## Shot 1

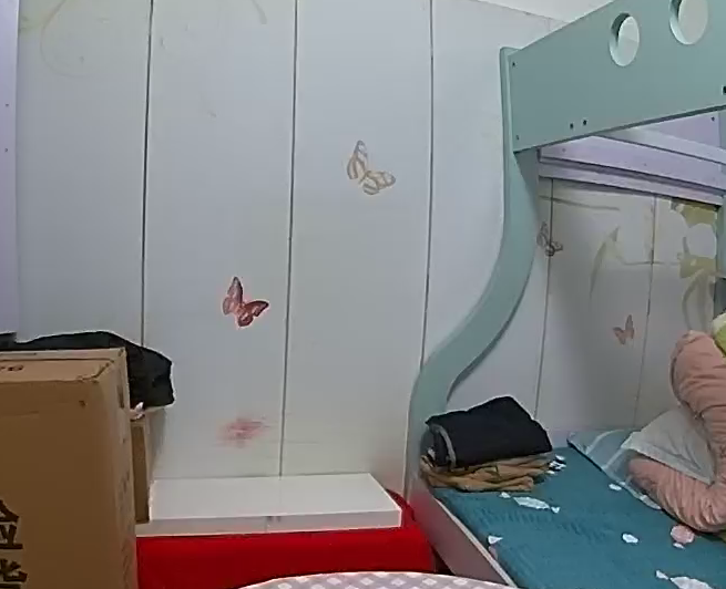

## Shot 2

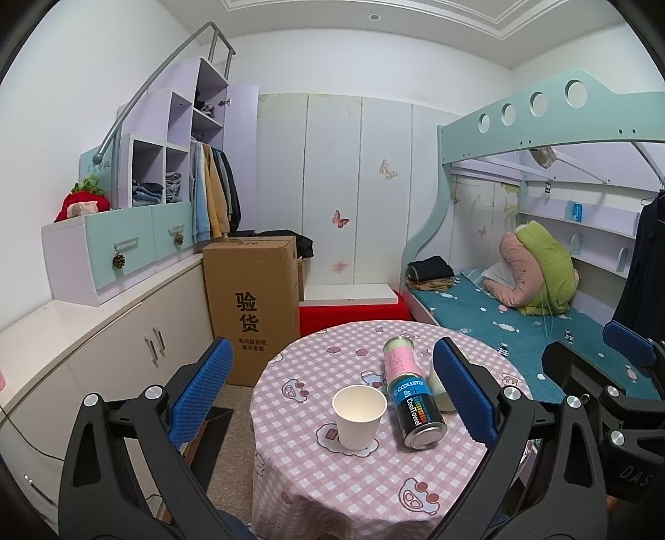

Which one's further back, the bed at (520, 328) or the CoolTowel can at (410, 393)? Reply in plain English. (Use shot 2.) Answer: Probably the bed.
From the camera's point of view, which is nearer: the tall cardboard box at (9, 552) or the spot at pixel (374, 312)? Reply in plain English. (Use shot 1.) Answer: The tall cardboard box at (9, 552) is closer to the camera.
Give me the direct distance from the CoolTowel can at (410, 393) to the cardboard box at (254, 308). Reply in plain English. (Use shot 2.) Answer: Close to 3.3 ft.
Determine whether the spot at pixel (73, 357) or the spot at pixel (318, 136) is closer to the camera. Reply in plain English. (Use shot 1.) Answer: Closer: the spot at pixel (73, 357)
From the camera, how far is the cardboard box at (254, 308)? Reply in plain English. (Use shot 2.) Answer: Around 4.0 ft.
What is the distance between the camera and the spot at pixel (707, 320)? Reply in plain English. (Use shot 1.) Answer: Approximately 7.3 ft.
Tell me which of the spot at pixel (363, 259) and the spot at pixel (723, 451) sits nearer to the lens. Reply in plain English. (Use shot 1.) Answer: Should be the spot at pixel (723, 451).
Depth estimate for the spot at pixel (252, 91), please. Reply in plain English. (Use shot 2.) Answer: About 4.8 ft from the camera.
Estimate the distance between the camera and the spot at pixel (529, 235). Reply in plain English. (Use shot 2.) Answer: Estimated at 4.4 ft.
